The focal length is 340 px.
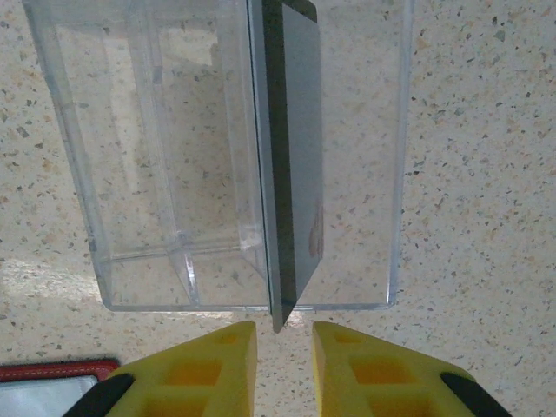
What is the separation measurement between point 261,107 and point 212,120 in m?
0.082

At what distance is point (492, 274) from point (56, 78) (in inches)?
9.26

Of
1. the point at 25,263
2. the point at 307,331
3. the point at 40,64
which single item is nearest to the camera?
the point at 40,64

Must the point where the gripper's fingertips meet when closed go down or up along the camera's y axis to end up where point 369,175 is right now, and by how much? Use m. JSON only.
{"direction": "up", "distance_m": 0.052}

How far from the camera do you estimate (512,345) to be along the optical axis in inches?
8.30

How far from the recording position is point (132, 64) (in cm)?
13.7

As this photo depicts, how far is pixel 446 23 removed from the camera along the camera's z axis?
5.72 inches

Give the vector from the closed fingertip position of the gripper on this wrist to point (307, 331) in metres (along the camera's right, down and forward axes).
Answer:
(0.015, 0.032, 0.096)

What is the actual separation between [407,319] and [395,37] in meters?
0.147

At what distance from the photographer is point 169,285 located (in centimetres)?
17.1

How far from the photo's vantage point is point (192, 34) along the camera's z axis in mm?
136

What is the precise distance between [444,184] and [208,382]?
0.147 meters

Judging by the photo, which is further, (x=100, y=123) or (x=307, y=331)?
(x=307, y=331)

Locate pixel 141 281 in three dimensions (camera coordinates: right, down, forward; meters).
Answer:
(-0.068, 0.034, 0.168)

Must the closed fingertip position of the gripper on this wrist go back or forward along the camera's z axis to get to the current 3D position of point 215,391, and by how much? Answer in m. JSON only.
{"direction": "back", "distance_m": 0.034}

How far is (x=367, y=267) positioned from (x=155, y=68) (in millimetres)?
138

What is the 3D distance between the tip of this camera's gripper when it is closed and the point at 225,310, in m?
0.093

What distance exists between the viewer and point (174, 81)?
5.53 inches

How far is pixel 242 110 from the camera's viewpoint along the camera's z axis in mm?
147

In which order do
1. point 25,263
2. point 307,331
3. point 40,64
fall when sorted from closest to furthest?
point 40,64 < point 25,263 < point 307,331

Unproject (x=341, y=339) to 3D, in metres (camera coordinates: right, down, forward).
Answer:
(0.015, 0.030, 0.079)

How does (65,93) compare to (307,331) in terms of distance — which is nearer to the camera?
(65,93)

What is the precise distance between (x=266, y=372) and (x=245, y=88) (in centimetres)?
15.4

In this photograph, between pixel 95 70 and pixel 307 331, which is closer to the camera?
pixel 95 70

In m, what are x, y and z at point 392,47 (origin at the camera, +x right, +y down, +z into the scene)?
(0.049, -0.071, 0.146)

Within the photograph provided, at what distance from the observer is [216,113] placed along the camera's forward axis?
0.146 metres

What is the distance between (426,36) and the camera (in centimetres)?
14.6
